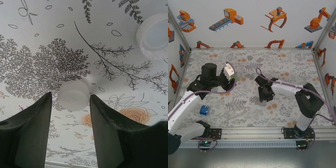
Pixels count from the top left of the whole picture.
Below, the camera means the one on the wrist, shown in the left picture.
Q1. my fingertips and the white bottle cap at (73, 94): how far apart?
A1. roughly 0.011 metres

